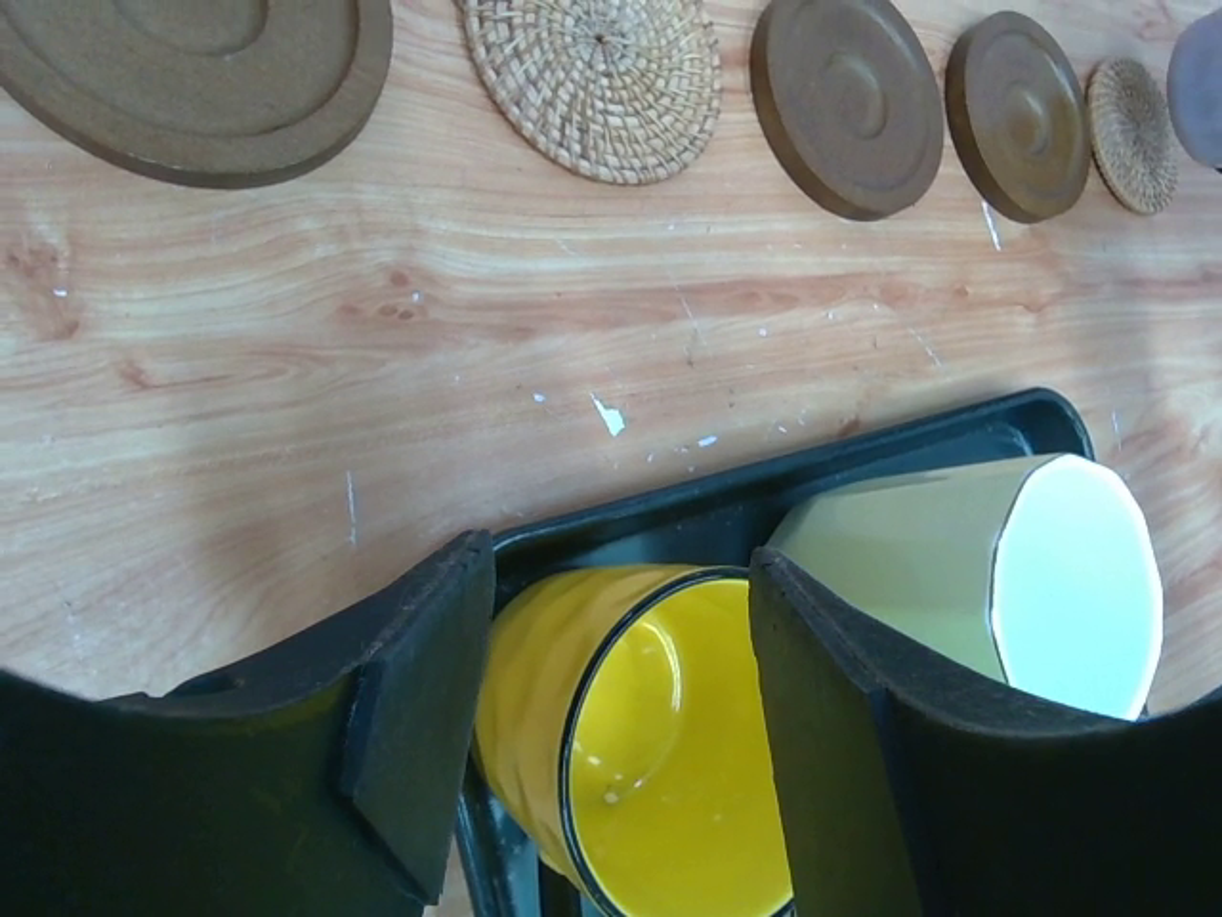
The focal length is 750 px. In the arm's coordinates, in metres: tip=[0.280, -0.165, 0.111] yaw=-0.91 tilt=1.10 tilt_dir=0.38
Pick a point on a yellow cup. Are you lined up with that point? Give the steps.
Yellow cup: pixel (621, 740)
Where the gripper would land if lowered straight down: (469, 564)
Offset right in the picture ≈ 0.051 m
Offset up in the picture ≈ -0.056 m
Picture right, in the arm's axes = (cos(yaw), sin(yaw)) = (cos(-0.91), sin(-0.91)) = (0.614, -0.790)
Picture up, in the arm's axes = (-sin(yaw), cos(yaw)) = (0.790, 0.614)
Move = offset right * picture right + offset up * picture up = 0.051 * (0.614, -0.790) + (-0.056) * (0.790, 0.614) = (-0.013, -0.075) m
Target = tip + move = (0.280, -0.165) + (-0.013, -0.075) = (0.267, -0.240) m
Length of the move = sqrt((-0.013)^2 + (-0.075)^2) = 0.076 m
Lined up (within 0.02 m)? 0.076 >= 0.02, so no
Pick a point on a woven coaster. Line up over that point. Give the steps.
Woven coaster: pixel (608, 85)
Where the gripper would land if lowered straight down: (469, 564)
Offset right in the picture ≈ 0.038 m
Offset up in the picture ≈ 0.174 m
Picture right, in the arm's axes = (cos(yaw), sin(yaw)) = (cos(-0.91), sin(-0.91)) = (0.614, -0.790)
Picture up, in the arm's axes = (-sin(yaw), cos(yaw)) = (0.790, 0.614)
Move = offset right * picture right + offset up * picture up = 0.038 * (0.614, -0.790) + 0.174 * (0.790, 0.614) = (0.161, 0.077) m
Target = tip + move = (0.280, -0.165) + (0.161, 0.077) = (0.441, -0.088) m
Length of the move = sqrt(0.161^2 + 0.077^2) = 0.178 m
Lined up before moving (within 0.02 m)? 0.178 >= 0.02, so no
